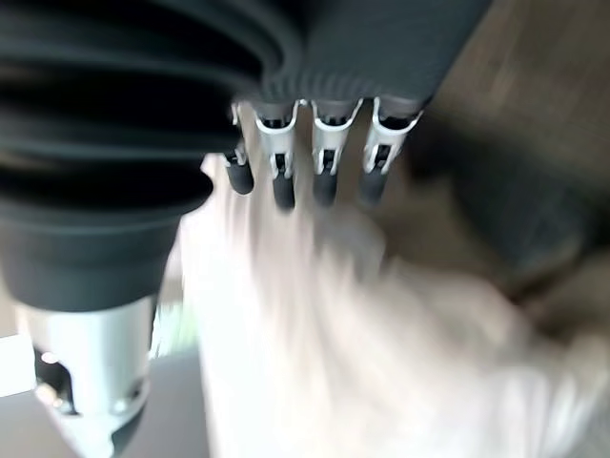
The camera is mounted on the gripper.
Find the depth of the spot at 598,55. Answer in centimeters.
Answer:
Somewhere near 42.7 cm.
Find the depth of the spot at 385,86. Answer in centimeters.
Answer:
Somewhere near 7.3 cm.
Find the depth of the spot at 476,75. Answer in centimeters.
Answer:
Somewhere near 60.6 cm.
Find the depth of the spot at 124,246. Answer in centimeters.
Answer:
Somewhere near 11.3 cm.
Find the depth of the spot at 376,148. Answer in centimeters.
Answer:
Somewhere near 12.7 cm.
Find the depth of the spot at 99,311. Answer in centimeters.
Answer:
Somewhere near 13.9 cm.
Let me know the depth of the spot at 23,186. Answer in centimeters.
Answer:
About 6.4 cm.
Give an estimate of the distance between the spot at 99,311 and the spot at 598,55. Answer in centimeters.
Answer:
Looks like 68.8 cm.
